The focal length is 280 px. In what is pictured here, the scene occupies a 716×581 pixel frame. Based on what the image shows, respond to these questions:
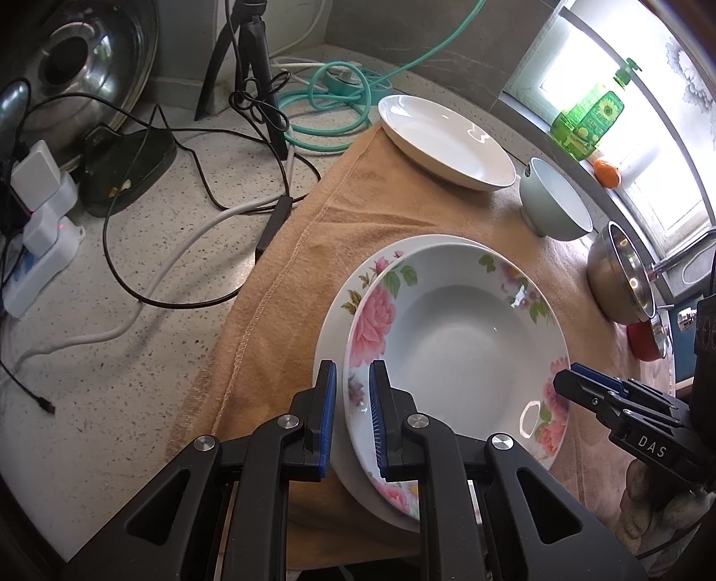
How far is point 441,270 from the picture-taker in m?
0.170

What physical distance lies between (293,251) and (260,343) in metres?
0.065

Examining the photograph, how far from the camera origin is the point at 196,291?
0.189 meters

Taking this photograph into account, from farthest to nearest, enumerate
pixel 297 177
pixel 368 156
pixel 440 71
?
pixel 440 71
pixel 297 177
pixel 368 156

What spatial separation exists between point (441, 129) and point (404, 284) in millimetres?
275

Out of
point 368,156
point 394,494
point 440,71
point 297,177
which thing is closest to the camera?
point 394,494

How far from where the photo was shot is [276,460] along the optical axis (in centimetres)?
6.0

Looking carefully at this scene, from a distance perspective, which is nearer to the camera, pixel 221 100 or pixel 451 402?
pixel 451 402

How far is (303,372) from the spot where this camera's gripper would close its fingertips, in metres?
0.039

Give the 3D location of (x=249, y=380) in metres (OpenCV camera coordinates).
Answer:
(-0.059, 0.047, 0.144)

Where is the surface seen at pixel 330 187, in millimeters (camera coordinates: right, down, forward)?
(-18, -88, 208)

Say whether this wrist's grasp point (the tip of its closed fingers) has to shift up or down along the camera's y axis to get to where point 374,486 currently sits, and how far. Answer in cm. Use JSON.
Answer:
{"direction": "down", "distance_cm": 5.0}

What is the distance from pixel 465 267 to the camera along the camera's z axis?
17.5 centimetres

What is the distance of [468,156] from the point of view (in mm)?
297

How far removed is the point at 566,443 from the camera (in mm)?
176

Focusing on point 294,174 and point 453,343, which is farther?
point 294,174

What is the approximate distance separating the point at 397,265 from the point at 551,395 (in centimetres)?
15.3

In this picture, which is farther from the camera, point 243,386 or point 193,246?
point 193,246

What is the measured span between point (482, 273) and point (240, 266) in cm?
18.3

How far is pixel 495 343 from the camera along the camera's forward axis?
0.180 metres

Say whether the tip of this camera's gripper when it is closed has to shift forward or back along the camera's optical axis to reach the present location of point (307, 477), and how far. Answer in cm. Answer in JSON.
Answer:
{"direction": "back", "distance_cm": 6.6}

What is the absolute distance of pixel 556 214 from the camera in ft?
0.712

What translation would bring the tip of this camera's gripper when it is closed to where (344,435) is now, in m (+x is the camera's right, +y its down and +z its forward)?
(-0.003, 0.026, -0.020)

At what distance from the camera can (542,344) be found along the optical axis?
0.173 m

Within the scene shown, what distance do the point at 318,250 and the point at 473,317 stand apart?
0.119 metres

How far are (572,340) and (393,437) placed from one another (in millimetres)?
270

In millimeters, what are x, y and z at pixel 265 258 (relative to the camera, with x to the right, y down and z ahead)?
(-56, -25, 171)
